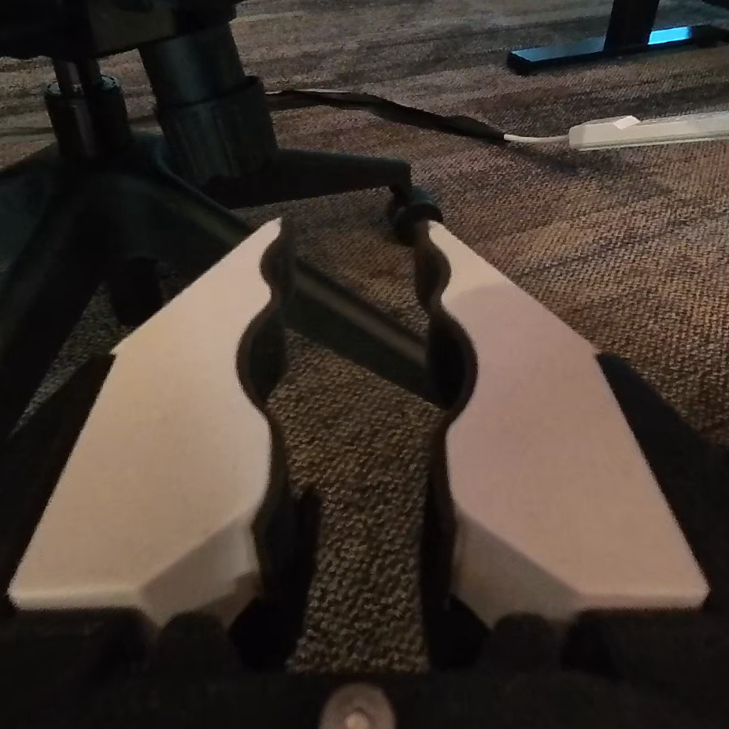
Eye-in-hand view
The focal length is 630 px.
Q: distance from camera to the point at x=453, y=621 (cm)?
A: approximately 39.3 centimetres
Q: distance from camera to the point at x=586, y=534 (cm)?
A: approximately 7.2 centimetres
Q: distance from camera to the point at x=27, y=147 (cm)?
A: approximately 95.3 centimetres
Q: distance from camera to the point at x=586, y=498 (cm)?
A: approximately 7.5 centimetres
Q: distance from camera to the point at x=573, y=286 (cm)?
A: approximately 68.0 centimetres
